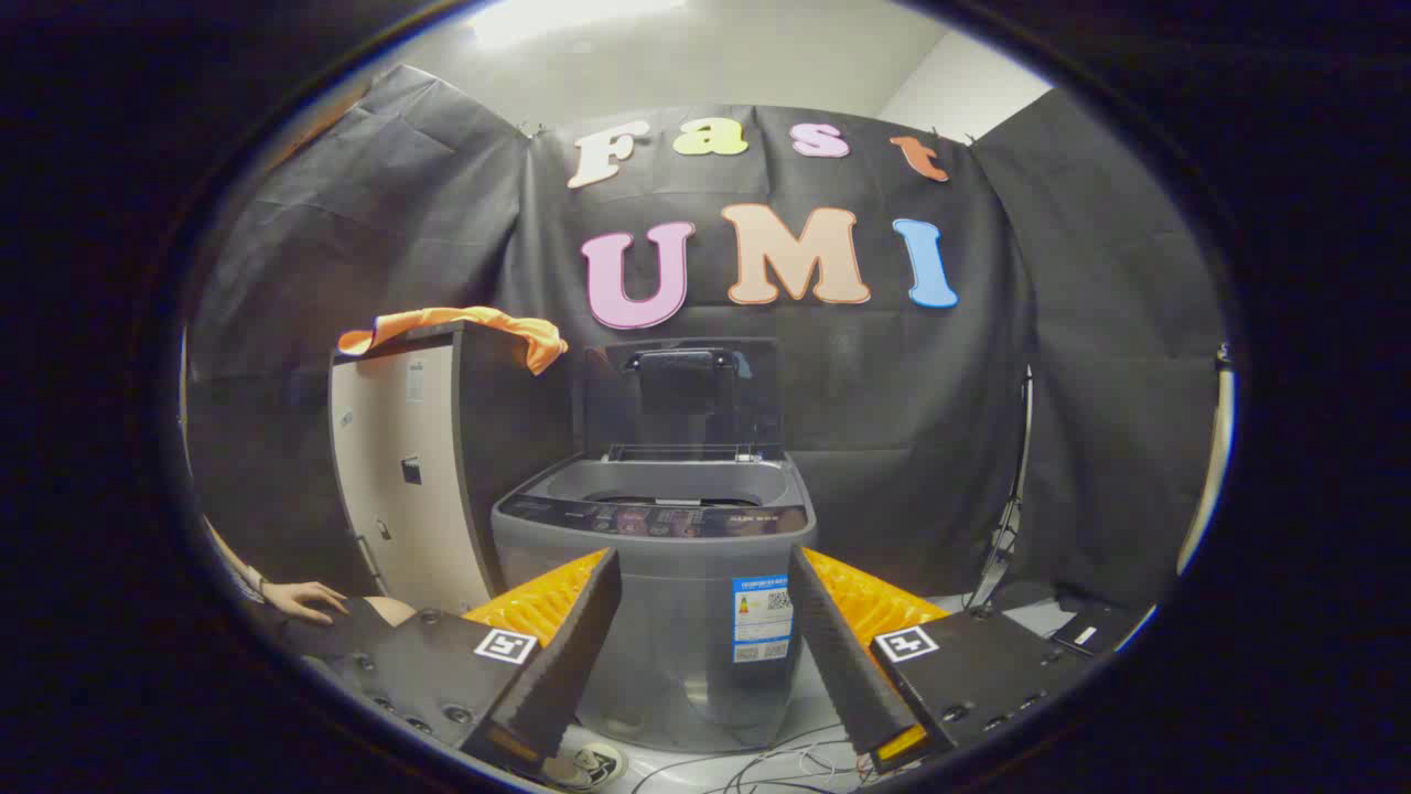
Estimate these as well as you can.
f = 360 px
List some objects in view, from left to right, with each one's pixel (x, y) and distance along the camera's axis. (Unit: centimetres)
colorful foam letter: [610, 304]; 83.1 cm
gray washing machine: [682, 468]; 58.0 cm
colorful foam letter: [825, 243]; 73.9 cm
black curtain: [902, 422]; 78.1 cm
colorful foam letter: [930, 288]; 74.3 cm

